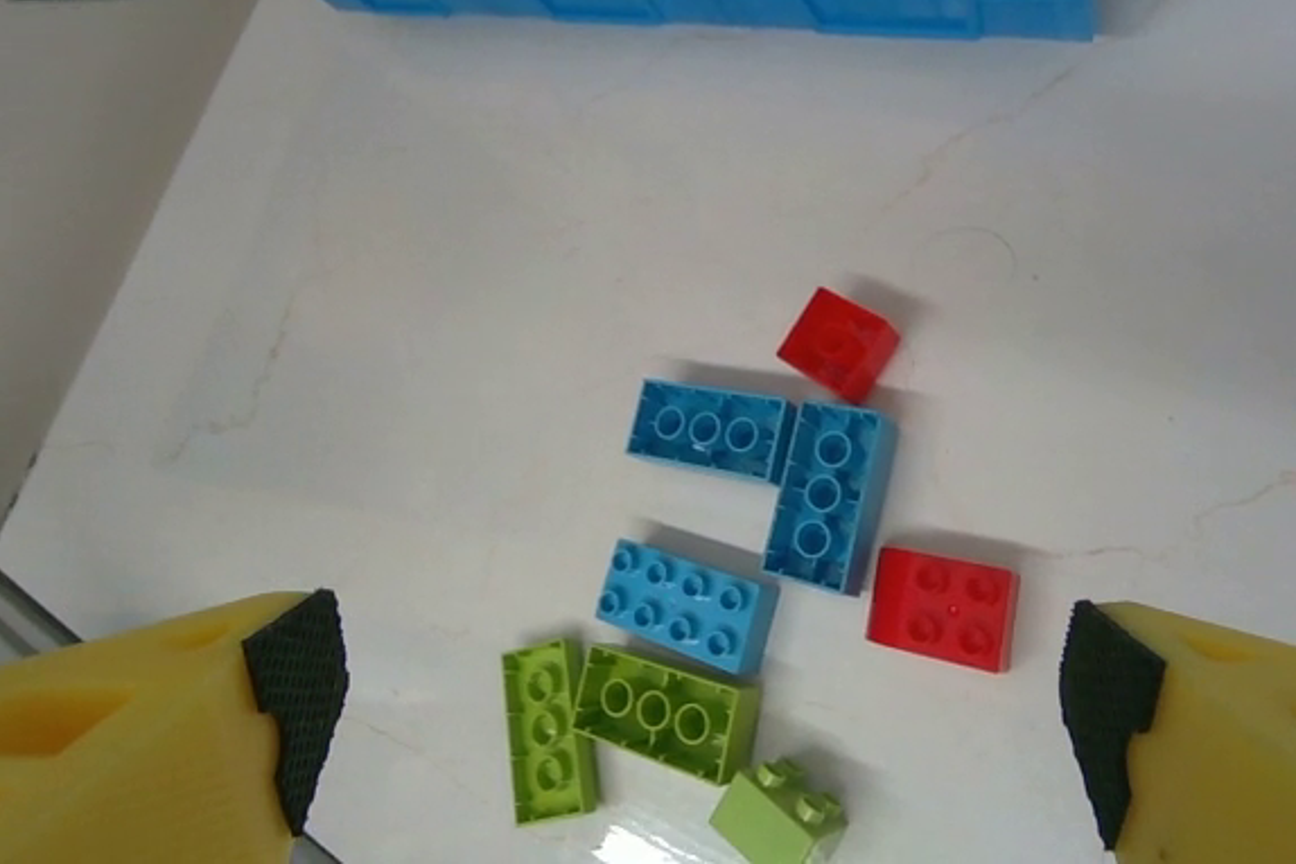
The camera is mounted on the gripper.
Question: Tell me how wide the light blue lego at 707,614 is.
[1] 14 cm [2] 7 cm [3] 31 cm [4] 3 cm
Answer: 4

Question: I'm curious how wide the red lego at 949,610 is.
[1] 5 cm [2] 3 cm [3] 2 cm
Answer: 2

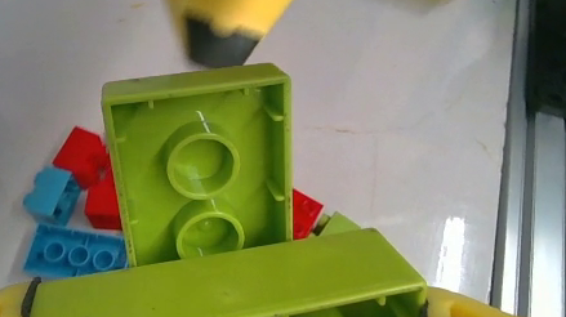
Question: Tell me how wide the blue brick at 50,200 is.
[1] 3 cm [2] 5 cm
Answer: 1

